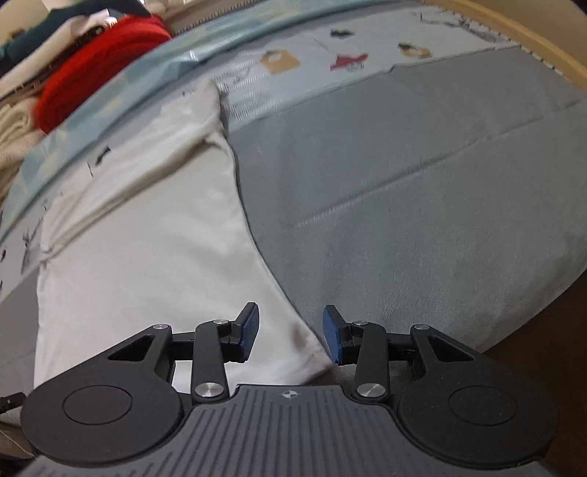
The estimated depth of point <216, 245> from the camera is 27.2 cm.
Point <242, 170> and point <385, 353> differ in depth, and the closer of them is point <385, 353>.
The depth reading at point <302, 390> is 5.8 cm.
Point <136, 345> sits 7.7 cm from the camera.
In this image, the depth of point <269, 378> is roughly 19.6 cm.
